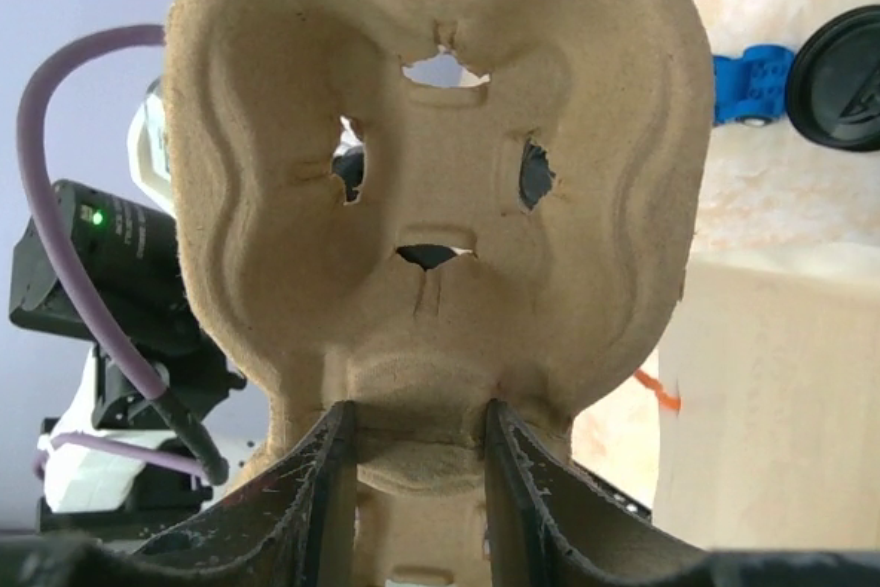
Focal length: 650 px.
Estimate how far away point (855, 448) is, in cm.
45.8
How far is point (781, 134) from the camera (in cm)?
51.9
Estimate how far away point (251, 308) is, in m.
0.14
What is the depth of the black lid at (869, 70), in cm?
42.4
